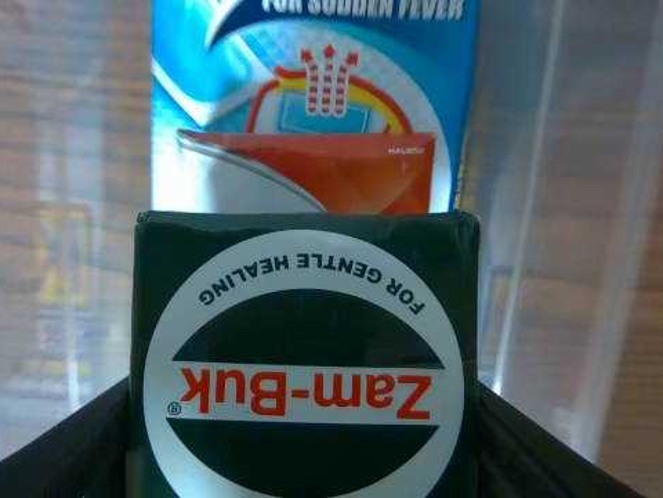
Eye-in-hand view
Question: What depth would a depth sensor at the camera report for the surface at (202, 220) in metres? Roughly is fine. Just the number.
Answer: 0.08

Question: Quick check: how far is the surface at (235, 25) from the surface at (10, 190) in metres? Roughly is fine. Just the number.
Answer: 0.12

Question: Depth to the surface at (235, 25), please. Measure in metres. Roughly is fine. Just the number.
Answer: 0.14

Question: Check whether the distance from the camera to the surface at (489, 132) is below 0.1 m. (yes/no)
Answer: no

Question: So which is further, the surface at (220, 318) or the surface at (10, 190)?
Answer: surface at (10, 190)

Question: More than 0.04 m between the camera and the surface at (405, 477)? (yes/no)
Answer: yes

